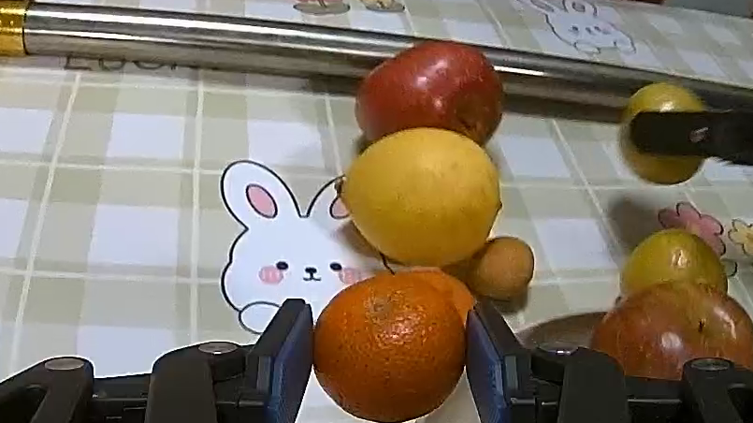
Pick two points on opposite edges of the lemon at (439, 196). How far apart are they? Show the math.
True size: about 6.0 cm
Opposite edges: (341, 196), (499, 196)
Size in pixels = 499 - 341 = 158 px
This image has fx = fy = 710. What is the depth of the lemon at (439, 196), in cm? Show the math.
Depth = focal length * true size / size in pixels = 710 * 6.0 / 158 = 27.0 cm
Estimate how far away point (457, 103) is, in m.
0.30
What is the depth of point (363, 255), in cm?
27.9
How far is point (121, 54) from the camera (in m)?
0.34
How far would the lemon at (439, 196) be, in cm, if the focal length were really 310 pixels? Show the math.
Depth = focal length * true size / size in pixels = 310 * 6.0 / 158 = 11.8 cm
